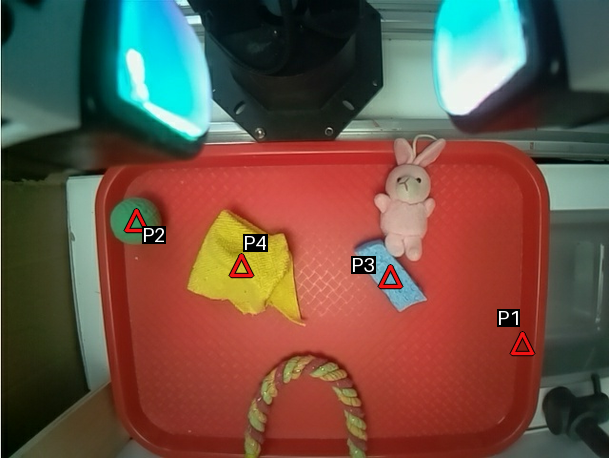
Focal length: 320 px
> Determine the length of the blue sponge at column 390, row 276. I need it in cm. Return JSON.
{"result_cm": 6.7}
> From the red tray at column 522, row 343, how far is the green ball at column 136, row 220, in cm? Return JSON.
{"result_cm": 36.9}
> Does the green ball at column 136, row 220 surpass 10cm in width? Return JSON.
{"result": false}
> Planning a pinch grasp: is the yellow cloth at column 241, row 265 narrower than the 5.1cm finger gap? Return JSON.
{"result": false}
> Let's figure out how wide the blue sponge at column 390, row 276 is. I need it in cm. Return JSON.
{"result_cm": 2.5}
